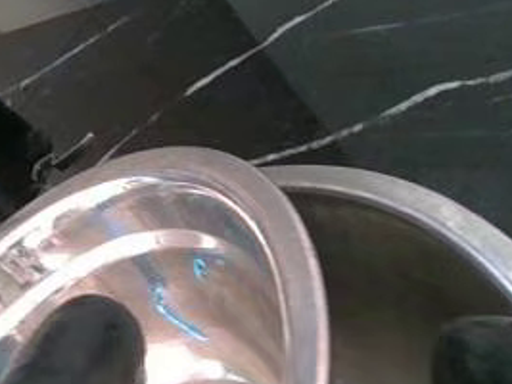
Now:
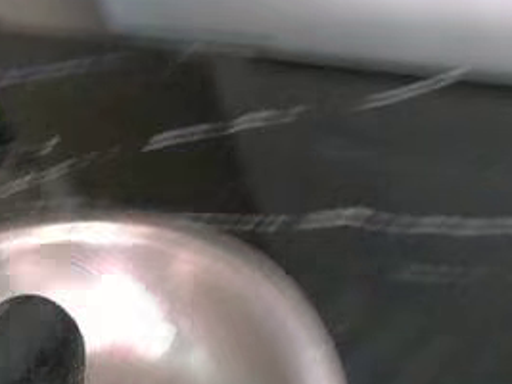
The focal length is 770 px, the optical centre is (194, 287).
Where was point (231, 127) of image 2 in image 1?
[265, 46]
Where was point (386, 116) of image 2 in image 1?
out of view
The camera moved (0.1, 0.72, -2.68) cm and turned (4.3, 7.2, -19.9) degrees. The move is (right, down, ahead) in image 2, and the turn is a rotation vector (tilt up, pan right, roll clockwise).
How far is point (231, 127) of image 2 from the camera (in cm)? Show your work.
In image 1: (265, 46)
Lens distortion: small
Without the rotation = (265, 46) rotated by (-4.3, -7.2, 19.9) degrees = (235, 130)
Disparity in x = 235 − 231 = 4 px, too small to triangulate
Depth ≈ 31.9 cm
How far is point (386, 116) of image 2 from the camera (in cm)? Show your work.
In image 1: out of view, so can't triangulate
Depth ≈ 28.7 cm
